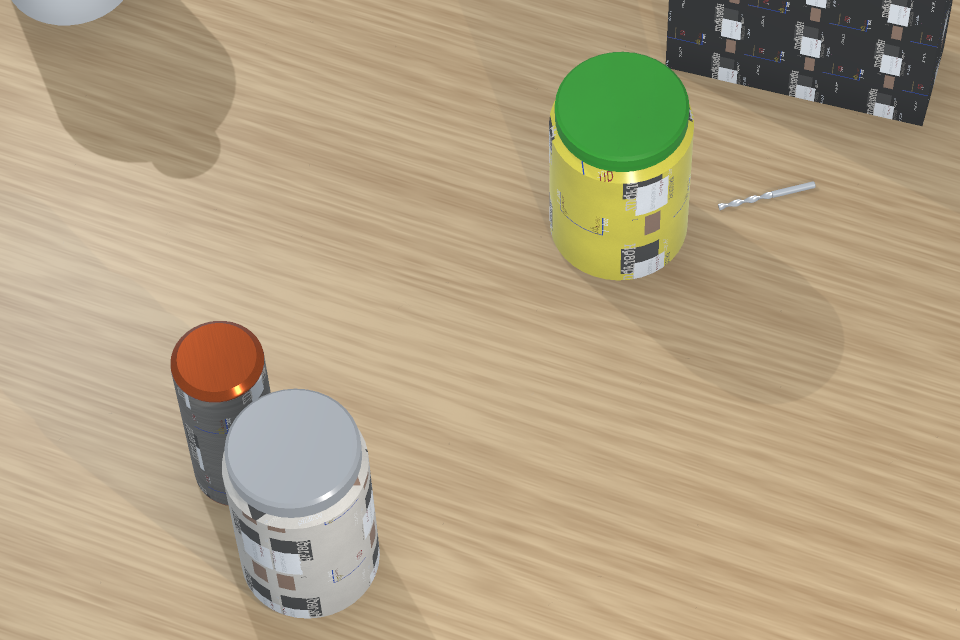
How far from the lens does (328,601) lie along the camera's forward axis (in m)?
1.675

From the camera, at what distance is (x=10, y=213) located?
1849 mm

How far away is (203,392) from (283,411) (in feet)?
0.161

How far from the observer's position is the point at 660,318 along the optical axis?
179.7cm

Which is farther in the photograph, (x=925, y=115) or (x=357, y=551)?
(x=925, y=115)

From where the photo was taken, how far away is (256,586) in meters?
1.682

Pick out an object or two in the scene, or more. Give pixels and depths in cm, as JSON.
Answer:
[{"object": "can", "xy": [215, 392], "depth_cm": 162.3}]

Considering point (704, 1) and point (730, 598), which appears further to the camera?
point (704, 1)

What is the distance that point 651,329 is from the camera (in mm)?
1793

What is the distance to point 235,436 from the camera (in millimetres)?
1601

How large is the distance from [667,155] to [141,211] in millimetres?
354

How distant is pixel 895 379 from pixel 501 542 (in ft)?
0.864

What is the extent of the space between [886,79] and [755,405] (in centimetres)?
23.4

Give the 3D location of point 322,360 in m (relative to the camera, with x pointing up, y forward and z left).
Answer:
(-0.025, 1.787, 0.097)

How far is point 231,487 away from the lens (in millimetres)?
1604

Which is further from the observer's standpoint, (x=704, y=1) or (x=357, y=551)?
(x=704, y=1)

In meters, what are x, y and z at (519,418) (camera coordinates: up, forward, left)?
(-0.060, 1.763, -0.024)

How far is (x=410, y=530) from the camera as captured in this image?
1.725 metres
